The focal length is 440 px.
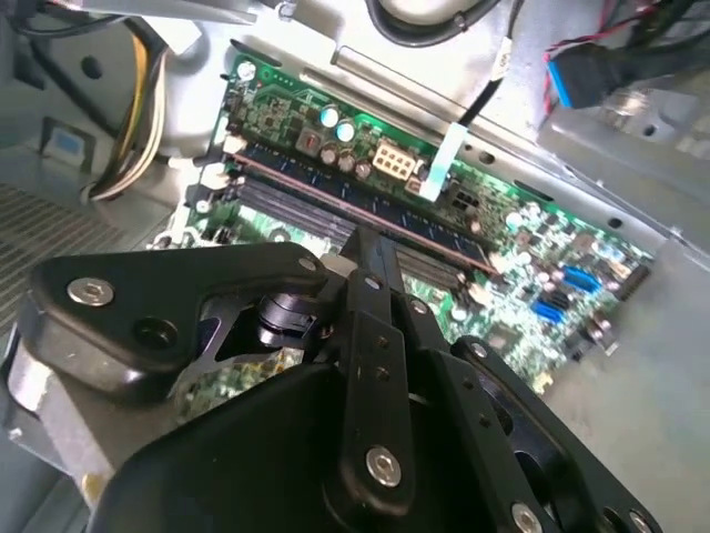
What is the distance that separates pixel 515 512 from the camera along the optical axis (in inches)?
2.50

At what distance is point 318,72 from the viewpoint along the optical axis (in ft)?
0.685

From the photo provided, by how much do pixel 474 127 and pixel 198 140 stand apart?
14.2 cm

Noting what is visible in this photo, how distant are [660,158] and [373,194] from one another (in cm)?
11.8

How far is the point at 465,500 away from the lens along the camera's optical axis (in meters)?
0.067

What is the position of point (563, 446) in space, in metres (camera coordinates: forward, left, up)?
(0.089, -0.043, -0.037)

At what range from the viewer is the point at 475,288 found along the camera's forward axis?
234mm

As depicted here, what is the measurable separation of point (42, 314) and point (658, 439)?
0.247 m

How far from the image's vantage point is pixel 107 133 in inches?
8.83

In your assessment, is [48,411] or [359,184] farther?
[359,184]

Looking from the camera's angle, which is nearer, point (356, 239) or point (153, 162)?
point (356, 239)

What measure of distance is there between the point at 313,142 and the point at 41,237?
4.84 inches

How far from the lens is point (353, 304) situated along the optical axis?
104 mm

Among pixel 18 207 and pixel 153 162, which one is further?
pixel 153 162

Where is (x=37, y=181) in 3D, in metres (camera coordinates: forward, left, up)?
(0.211, 0.154, 0.041)

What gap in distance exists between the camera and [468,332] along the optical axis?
0.271 m

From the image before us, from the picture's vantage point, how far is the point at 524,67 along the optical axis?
0.691 ft
